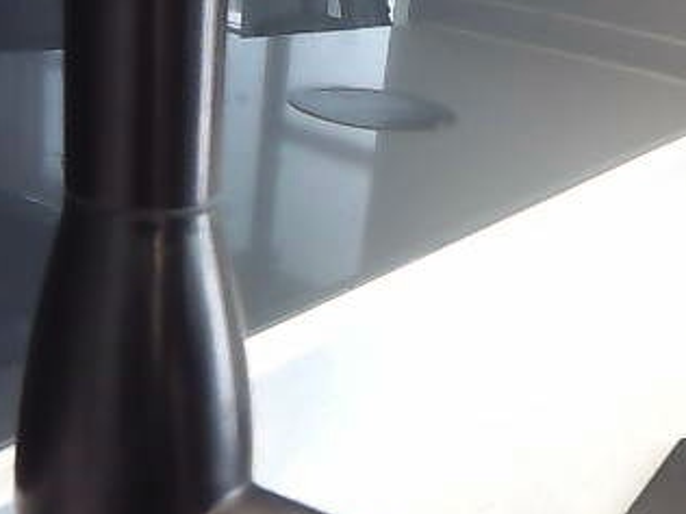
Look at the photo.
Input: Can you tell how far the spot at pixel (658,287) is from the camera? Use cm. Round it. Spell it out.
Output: fifty-eight centimetres
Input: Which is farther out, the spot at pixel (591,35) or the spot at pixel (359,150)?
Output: the spot at pixel (591,35)
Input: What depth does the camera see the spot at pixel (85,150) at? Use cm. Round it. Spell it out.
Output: seventeen centimetres
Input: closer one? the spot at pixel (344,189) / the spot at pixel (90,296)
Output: the spot at pixel (90,296)
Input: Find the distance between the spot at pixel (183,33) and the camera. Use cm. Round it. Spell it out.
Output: sixteen centimetres
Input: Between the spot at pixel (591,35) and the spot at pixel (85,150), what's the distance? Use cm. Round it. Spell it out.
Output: forty-three centimetres
